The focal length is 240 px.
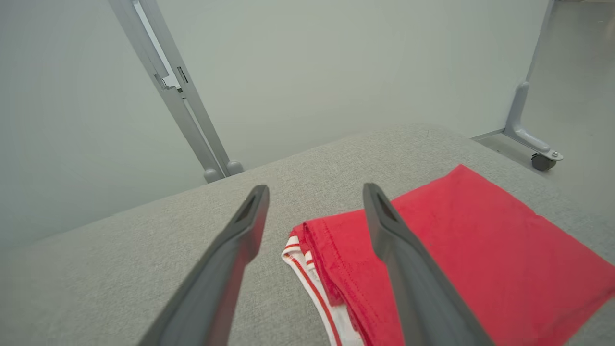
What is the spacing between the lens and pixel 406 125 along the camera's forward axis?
433 mm

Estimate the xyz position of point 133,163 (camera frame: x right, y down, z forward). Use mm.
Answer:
(-448, -23, 604)

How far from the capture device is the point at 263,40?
53.7 cm

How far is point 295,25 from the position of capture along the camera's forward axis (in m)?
0.536

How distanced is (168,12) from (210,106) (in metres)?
0.206

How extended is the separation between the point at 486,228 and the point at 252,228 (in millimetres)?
212

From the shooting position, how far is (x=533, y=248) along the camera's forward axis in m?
0.183

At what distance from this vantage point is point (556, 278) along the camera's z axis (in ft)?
0.538

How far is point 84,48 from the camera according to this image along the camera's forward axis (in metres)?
0.457

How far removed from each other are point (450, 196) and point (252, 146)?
543mm

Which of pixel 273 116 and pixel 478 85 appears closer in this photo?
pixel 273 116

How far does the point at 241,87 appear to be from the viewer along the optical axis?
1.907ft

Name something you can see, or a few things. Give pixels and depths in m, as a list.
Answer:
- caster [543,161]: 0.661 m

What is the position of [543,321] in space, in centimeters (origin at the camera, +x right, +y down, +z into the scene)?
(15.4, 9.8, 14.5)

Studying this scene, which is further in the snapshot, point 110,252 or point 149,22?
point 149,22

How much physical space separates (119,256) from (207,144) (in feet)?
1.328

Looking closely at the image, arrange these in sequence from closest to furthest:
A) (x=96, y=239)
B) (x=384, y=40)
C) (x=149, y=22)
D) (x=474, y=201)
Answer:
1. (x=474, y=201)
2. (x=96, y=239)
3. (x=149, y=22)
4. (x=384, y=40)

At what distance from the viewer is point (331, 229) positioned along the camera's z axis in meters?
0.223
